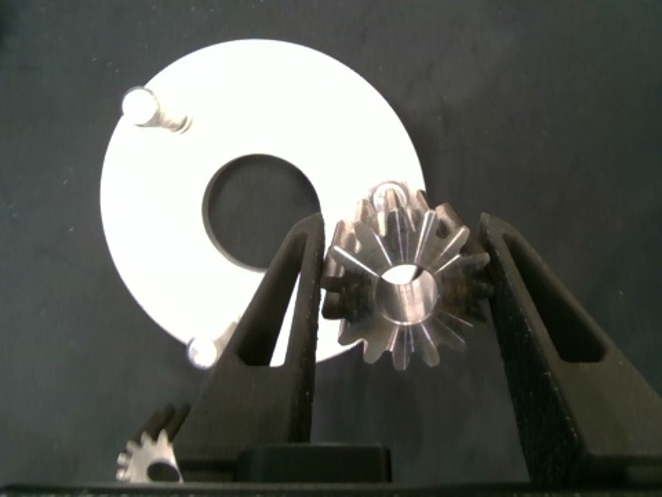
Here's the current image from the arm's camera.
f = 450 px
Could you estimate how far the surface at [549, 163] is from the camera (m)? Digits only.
0.182
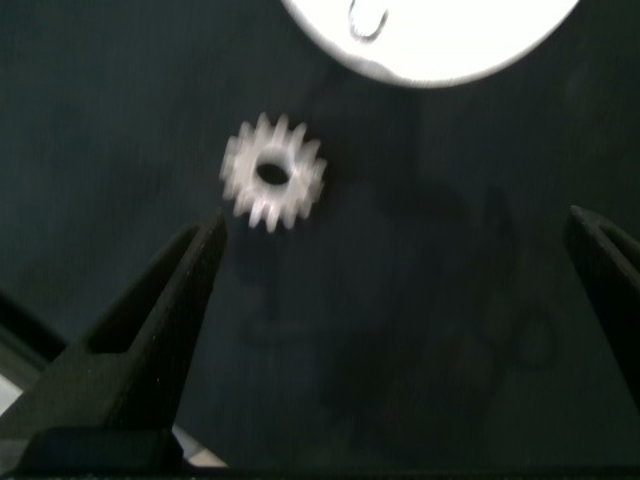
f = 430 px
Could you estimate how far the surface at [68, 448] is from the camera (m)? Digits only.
0.062
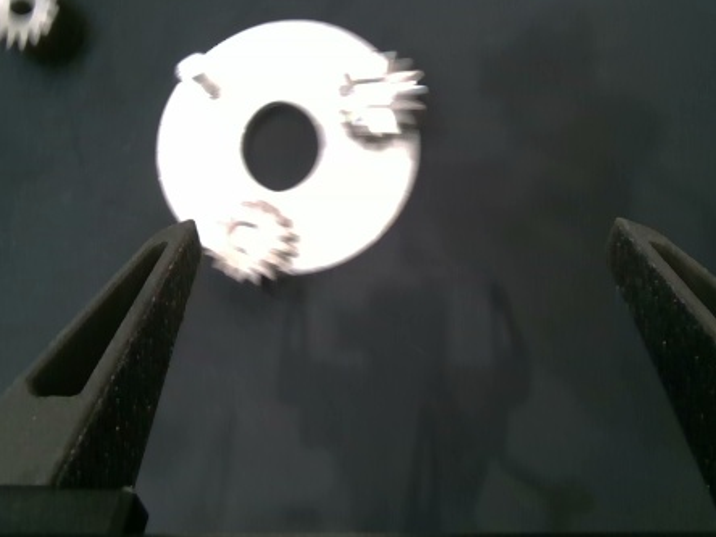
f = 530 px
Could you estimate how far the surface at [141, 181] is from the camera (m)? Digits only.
0.301
